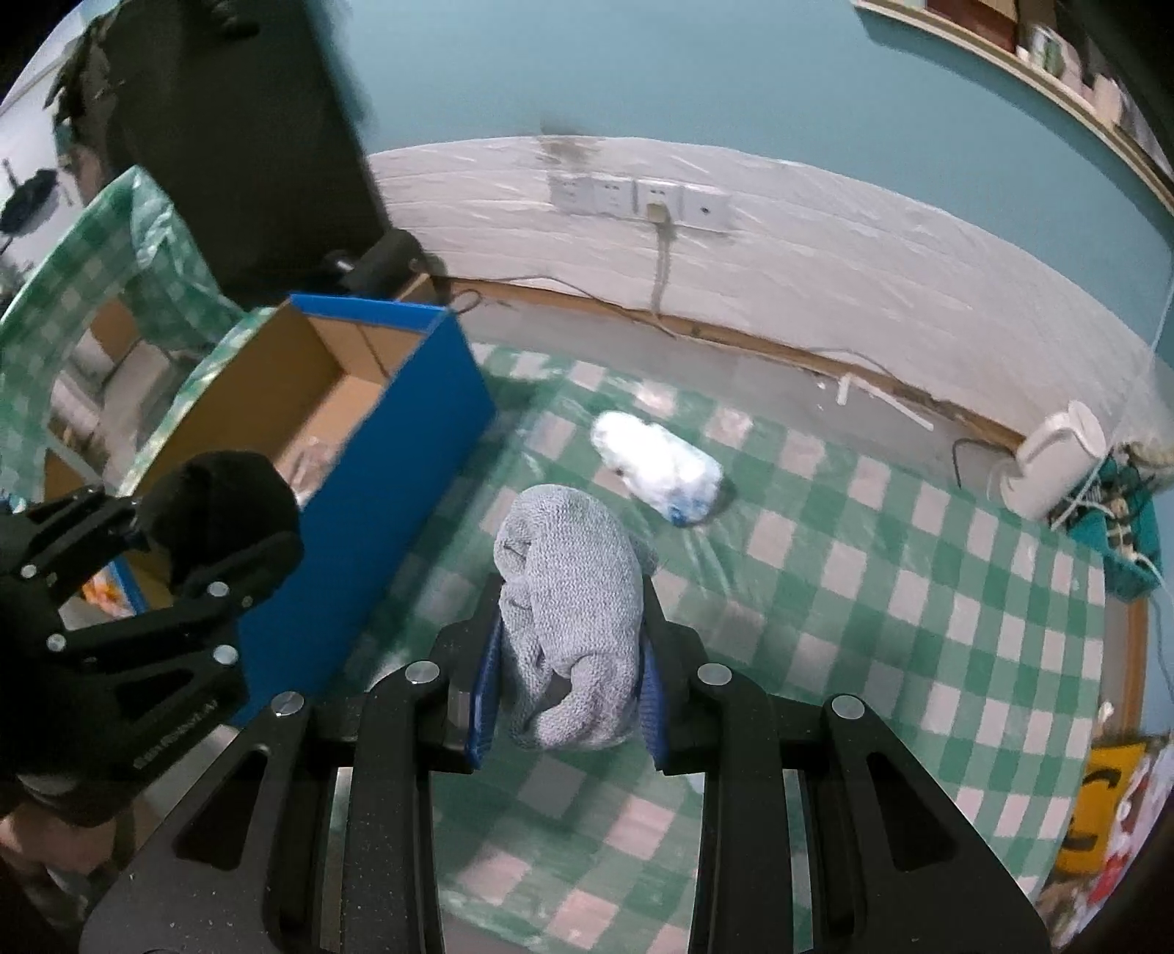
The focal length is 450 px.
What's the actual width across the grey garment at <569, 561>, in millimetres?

31 millimetres or so.

